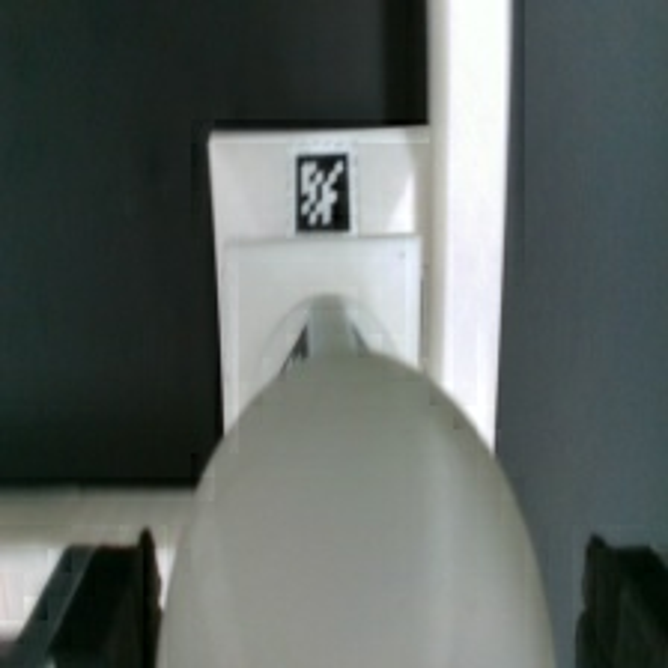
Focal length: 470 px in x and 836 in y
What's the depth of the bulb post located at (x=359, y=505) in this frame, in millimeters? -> ~69 millimeters
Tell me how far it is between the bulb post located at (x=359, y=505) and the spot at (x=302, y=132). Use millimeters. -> ~126 millimeters
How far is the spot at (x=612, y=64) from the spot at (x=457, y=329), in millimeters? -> ~91 millimeters
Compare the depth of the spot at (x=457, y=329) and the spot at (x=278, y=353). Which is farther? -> the spot at (x=457, y=329)
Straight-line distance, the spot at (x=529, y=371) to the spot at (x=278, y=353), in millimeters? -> ~121 millimeters
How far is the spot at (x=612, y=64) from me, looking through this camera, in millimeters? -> ~188 millimeters
